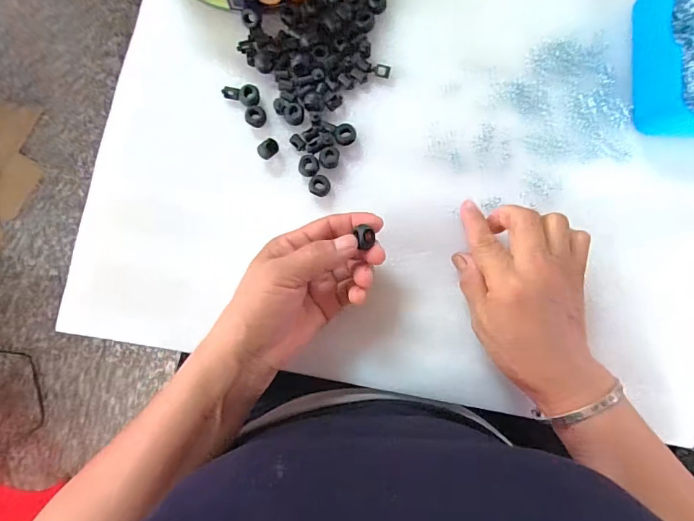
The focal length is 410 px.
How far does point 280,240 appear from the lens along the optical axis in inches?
11.77

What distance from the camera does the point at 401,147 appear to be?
1.148ft

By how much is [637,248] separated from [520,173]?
0.113m

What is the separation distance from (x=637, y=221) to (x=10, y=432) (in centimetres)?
114.3

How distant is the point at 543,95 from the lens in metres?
0.349

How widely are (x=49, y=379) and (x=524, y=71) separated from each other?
1015 millimetres

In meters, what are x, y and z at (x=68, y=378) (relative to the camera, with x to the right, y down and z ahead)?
(-0.582, 0.247, 0.864)

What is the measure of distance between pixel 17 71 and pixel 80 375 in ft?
2.374

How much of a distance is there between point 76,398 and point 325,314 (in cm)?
80.6

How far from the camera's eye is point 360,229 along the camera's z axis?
0.284 meters

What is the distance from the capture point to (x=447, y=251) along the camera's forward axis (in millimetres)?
339

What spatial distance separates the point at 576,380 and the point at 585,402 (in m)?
0.015

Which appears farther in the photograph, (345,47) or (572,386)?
(345,47)

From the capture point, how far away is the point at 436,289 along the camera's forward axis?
34.0cm

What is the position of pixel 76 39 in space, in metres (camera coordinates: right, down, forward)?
(-0.640, -0.522, 0.977)

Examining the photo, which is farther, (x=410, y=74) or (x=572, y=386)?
(x=410, y=74)

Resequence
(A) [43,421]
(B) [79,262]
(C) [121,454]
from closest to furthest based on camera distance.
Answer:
1. (C) [121,454]
2. (B) [79,262]
3. (A) [43,421]

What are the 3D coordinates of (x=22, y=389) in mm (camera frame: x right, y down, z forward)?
(-681, 271, 869)

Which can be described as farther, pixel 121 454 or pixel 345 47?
pixel 345 47

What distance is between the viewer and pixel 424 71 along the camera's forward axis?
0.355 metres

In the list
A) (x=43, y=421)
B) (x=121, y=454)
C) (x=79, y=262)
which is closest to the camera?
(x=121, y=454)

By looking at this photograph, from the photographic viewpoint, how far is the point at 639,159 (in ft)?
1.117

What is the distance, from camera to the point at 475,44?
0.354m
